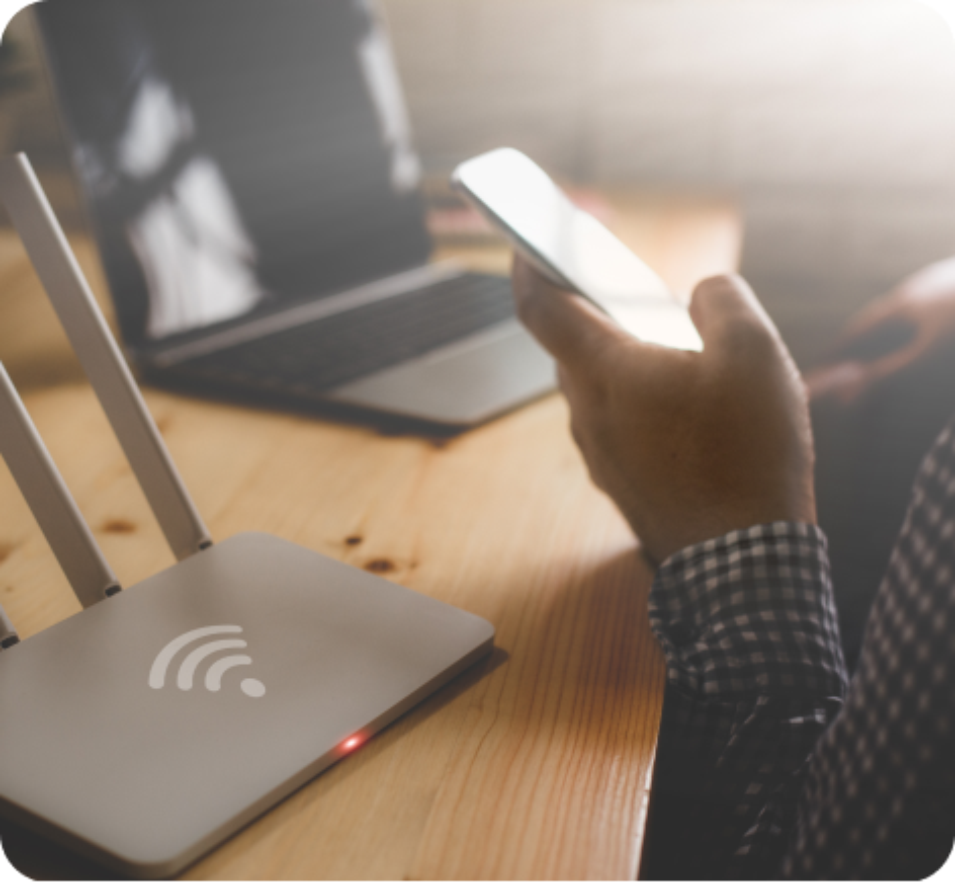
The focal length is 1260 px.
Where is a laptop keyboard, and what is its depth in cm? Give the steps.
Position in the image: (361, 339)
Endpoints: (191, 375), (510, 294)
Span in pixels = sqrt((510 - 191)^2 + (375 - 294)^2) = 329 px
Physical span ≈ 19.8 cm
Depth = focal length * physical span / span in pixels = 1260 * 19.8 / 329 = 75.8 cm
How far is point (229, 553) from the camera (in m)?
0.524
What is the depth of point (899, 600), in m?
0.436
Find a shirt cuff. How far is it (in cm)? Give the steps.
Position in the image: (751, 616)
Endpoints: (650, 608), (836, 622)
Span in pixels = sqrt((836 - 650)^2 + (622 - 608)^2) = 187 px
Physical span ≈ 7.3 cm
Depth = focal length * physical span / span in pixels = 1260 * 7.3 / 187 = 49.2 cm
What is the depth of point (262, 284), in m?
0.792
